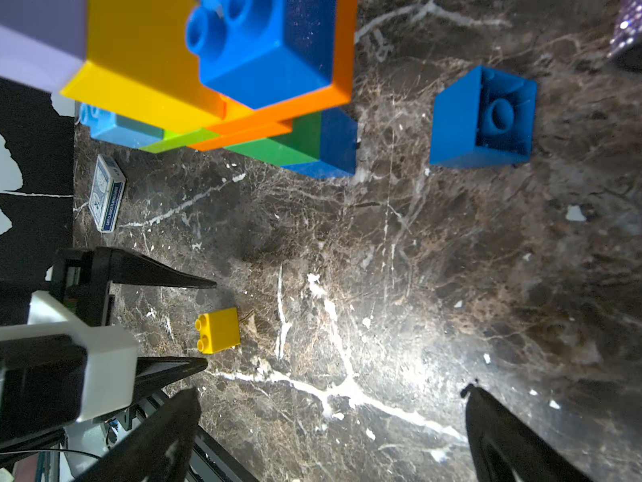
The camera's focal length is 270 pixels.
point (468,138)–point (37,199) distance (millimetres)	797
point (243,70) distance to camera (millimetres)	67
viewer distance to point (91,284) (millimetres)	184
point (545,248) z distance from camera (millimetres)	120
less depth (point (37,199) vs point (468,138))	point (468,138)
point (418,136) distance from viewpoint (millimetres)	154
